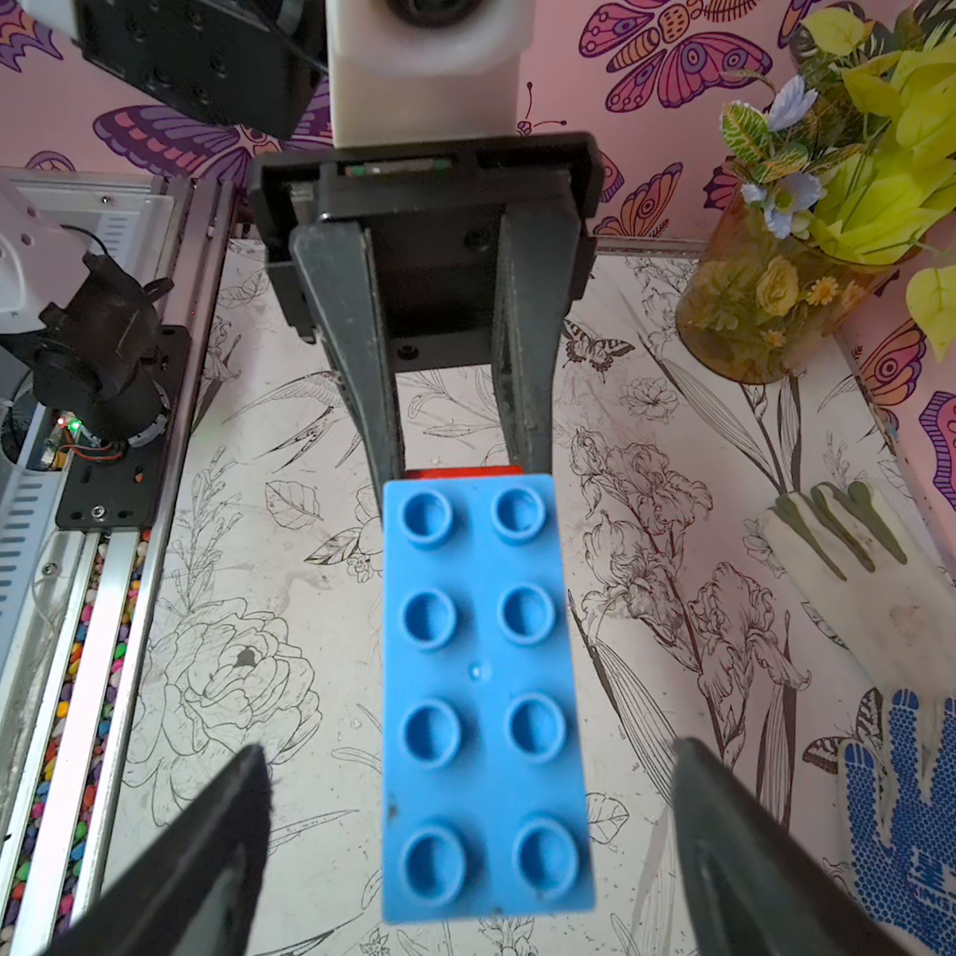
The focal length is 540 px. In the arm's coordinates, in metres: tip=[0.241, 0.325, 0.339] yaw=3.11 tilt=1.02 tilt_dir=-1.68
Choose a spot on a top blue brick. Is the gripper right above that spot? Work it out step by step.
Top blue brick: at (487, 831)
Where the gripper would land: (475, 776)
Offset right in the picture ≈ -0.001 m
Offset up in the picture ≈ -0.008 m
Picture right, in the arm's axes = (cos(yaw), sin(yaw)) = (cos(3.11), sin(3.11)) = (-1.000, 0.032)
Picture up, in the arm's axes = (-sin(yaw), cos(yaw)) = (-0.032, -1.000)
Move = offset right * picture right + offset up * picture up = -0.001 * (-1.000, 0.032) + (-0.008) * (-0.032, -1.000) = (0.001, 0.008) m
New position = tip + move = (0.241, 0.325) + (0.001, 0.008) = (0.242, 0.333) m
Length of the move = sqrt(0.001^2 + 0.008^2) = 0.008 m
Lined up (within 0.02 m)? 0.008 < 0.02, so yes
